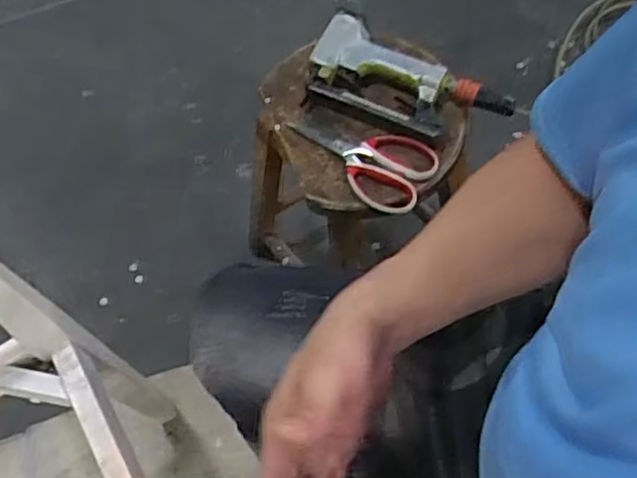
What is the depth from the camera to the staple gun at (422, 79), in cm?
81.0
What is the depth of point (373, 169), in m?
0.790
